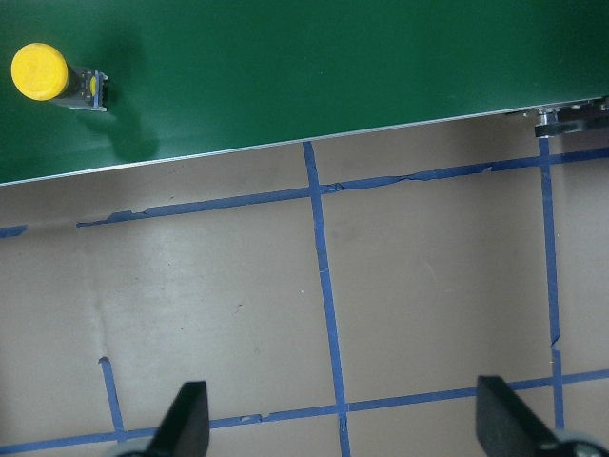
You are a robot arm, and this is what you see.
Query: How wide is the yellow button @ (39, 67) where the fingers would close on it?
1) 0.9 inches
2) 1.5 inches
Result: 2)
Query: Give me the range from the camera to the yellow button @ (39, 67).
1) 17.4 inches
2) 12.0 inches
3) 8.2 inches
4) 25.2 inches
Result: 2)
